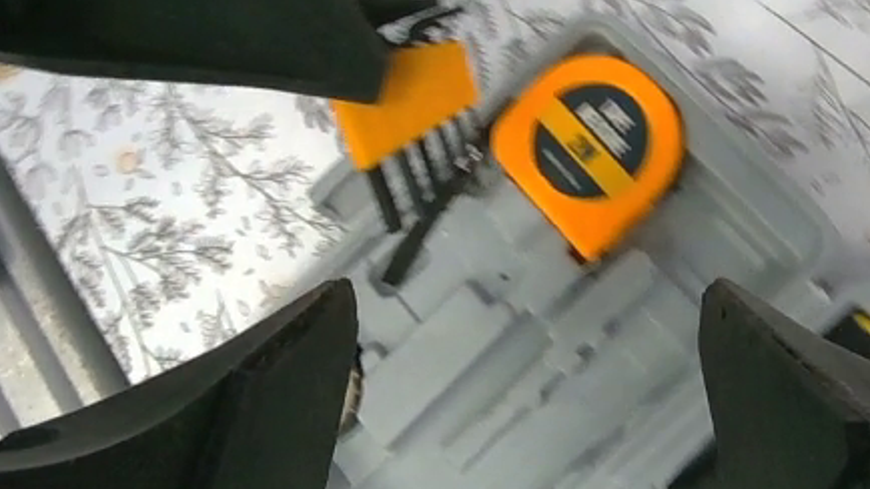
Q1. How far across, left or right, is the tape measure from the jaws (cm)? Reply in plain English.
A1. 2.1 cm to the right, approximately.

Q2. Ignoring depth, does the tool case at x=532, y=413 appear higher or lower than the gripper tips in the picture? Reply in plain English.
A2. In the picture, the tool case at x=532, y=413 appears lower than the gripper tips.

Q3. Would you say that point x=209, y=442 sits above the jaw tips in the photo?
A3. No.

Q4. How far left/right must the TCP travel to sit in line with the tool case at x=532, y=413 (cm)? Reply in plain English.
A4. Roughly 0.2 cm to the right.

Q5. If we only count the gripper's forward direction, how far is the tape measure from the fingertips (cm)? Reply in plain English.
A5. 10.4 cm ahead.

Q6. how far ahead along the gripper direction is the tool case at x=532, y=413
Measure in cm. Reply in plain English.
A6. 3.5 cm forward.

